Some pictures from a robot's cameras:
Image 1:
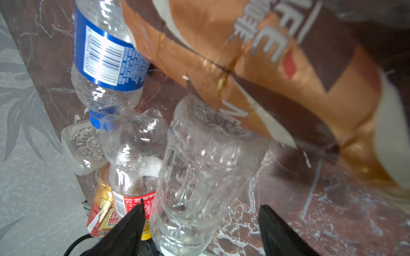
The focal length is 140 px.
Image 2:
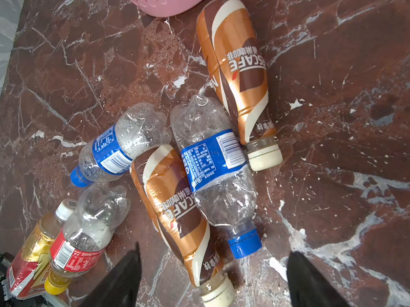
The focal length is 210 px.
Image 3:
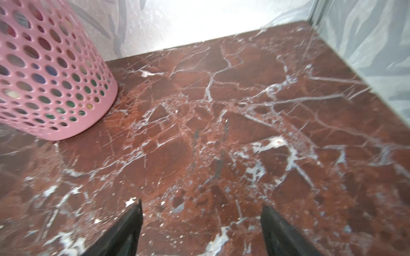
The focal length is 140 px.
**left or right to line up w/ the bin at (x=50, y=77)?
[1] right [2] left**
2

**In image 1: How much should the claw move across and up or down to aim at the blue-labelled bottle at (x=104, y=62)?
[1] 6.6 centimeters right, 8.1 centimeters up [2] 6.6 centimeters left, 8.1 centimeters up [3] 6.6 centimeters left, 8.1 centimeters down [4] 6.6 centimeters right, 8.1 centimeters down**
2

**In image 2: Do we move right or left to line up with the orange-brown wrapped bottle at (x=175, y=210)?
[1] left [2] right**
1

